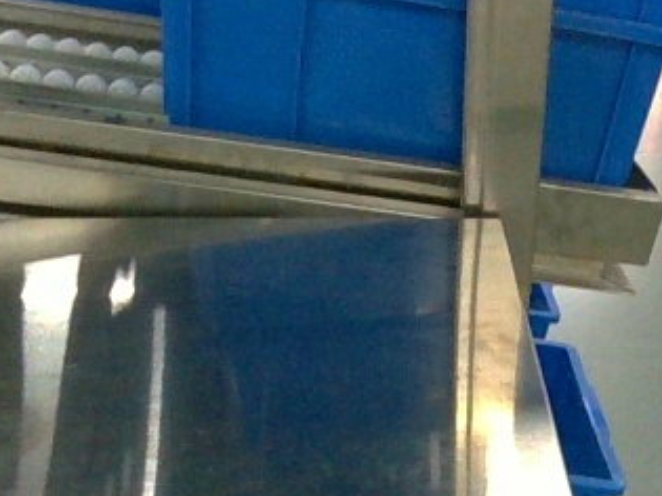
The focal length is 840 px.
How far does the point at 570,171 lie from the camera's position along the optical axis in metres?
0.81

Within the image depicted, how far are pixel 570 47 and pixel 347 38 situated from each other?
0.20 metres

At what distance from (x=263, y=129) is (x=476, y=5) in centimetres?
25.1

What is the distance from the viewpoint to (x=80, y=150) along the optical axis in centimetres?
79.7

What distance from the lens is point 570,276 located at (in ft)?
2.72

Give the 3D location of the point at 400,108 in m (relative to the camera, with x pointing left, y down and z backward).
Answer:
(-0.066, -0.130, -0.808)

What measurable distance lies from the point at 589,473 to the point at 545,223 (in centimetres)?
45.6

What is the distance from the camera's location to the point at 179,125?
2.774 ft

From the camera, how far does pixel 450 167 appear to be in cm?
79.9

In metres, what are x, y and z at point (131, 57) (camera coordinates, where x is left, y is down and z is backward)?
(0.255, -0.242, -1.139)

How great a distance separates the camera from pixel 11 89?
99.1 centimetres

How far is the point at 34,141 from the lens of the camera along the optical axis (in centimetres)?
79.9

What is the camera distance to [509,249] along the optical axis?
75.3 cm

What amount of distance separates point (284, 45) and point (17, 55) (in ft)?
1.55

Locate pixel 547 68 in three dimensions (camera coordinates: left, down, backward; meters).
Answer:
(-0.175, -0.144, -0.685)

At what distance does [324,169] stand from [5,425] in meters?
0.40

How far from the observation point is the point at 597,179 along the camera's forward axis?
0.81m
